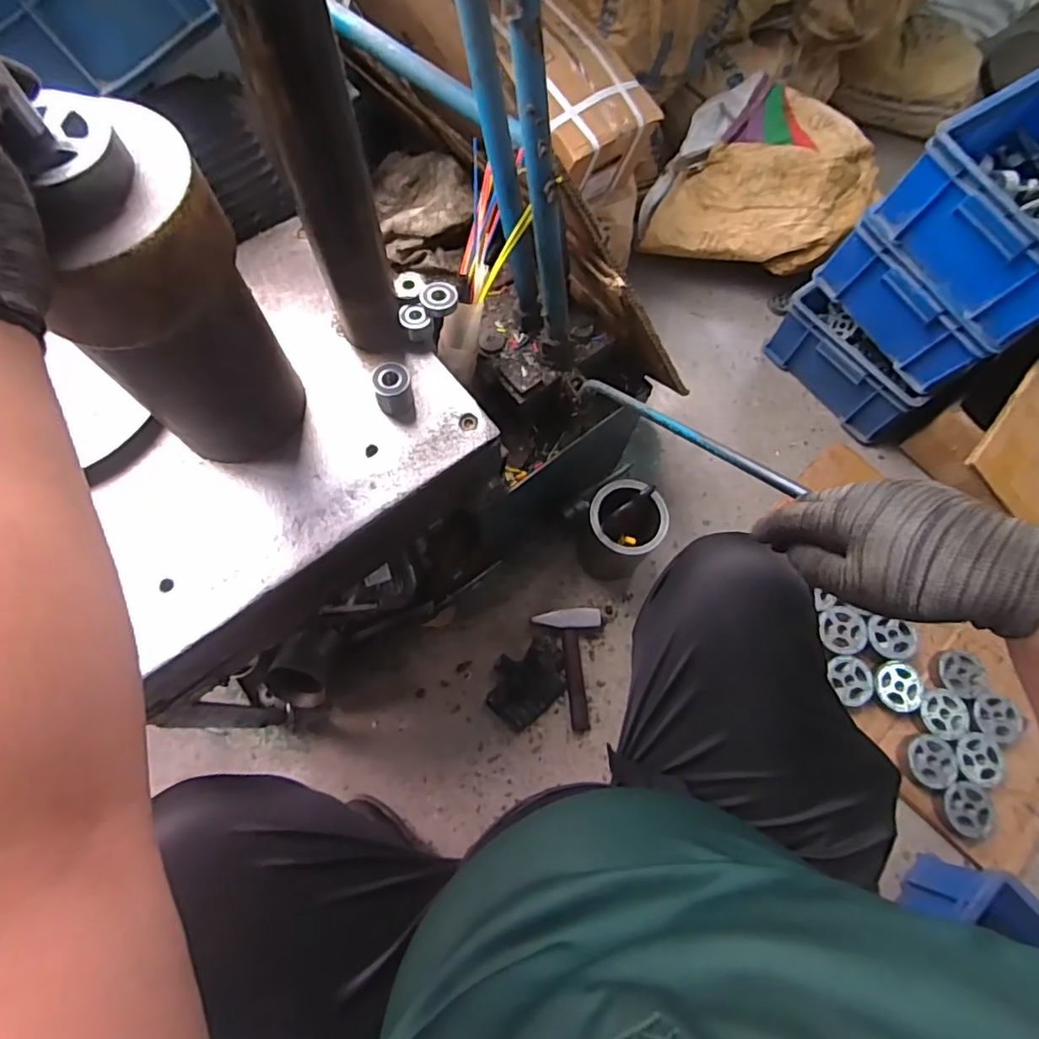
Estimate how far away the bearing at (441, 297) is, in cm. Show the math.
Opposite edges: (419, 299), (459, 299)
True size ≈ 4.3 cm
Size in the image = 459 - 419 = 40 px
Focal length ≈ 560 px
Depth = focal length · true size / size in the image = 560 · 4.3 / 40 = 60.2 cm
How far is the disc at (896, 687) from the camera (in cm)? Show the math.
Opposite edges: (898, 661), (898, 714)
True size ≈ 8.5 cm
Size in the image = 714 - 661 = 53 px
Depth = focal length · true size / size in the image = 560 · 8.5 / 53 = 89.8 cm
